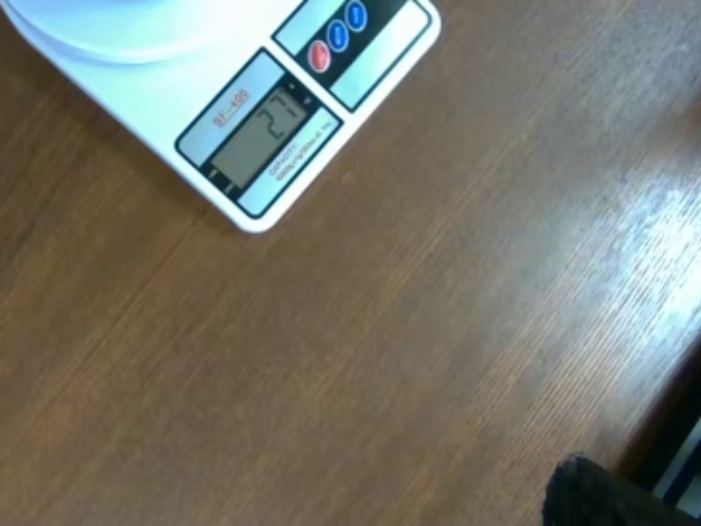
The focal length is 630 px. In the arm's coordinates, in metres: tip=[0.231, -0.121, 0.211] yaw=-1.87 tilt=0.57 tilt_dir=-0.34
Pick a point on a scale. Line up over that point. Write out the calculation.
Scale: at (239, 45)
Spot straight below the gripper: (251, 381)
Offset right in the picture ~ -0.009 m
Offset up in the picture ~ 0.164 m
Picture right, in the arm's axes = (cos(yaw), sin(yaw)) = (cos(-1.87), sin(-1.87)) = (-0.295, -0.956)
Picture up, in the arm's axes = (-sin(yaw), cos(yaw)) = (0.956, -0.295)
Move = offset right * picture right + offset up * picture up = -0.009 * (-0.295, -0.956) + 0.164 * (0.956, -0.295) = (0.159, -0.040) m
Goal = tip + move = (0.231, -0.121) + (0.159, -0.040) = (0.390, -0.161) m
Distance to move = sqrt(0.159**2 + (-0.040)**2) = 0.164 m
Lined up to begin with (within 0.02 m)? 0.164 >= 0.02, so no
